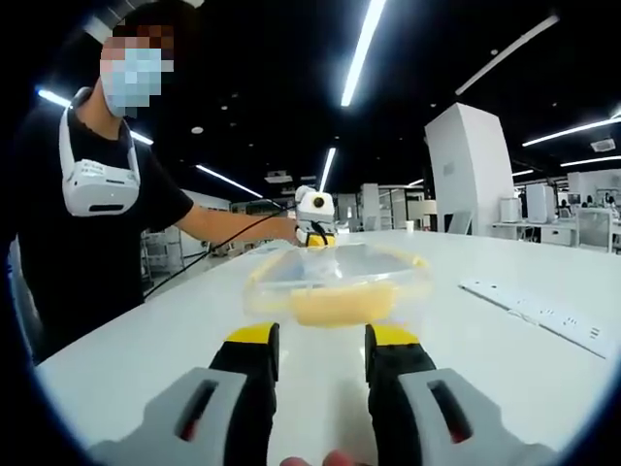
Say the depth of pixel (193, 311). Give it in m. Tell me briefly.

Close to 0.26 m.

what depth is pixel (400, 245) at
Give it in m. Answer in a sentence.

The depth is 0.83 m.

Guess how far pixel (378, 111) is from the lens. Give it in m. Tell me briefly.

2.96 m, roughly.

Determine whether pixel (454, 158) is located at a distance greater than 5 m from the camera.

No

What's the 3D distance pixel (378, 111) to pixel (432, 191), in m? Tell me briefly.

About 1.77 m, straight-line.

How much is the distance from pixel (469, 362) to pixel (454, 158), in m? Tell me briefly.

About 3.33 m apart.

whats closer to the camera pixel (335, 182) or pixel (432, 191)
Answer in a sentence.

Pixel (432, 191) is closer to the camera.

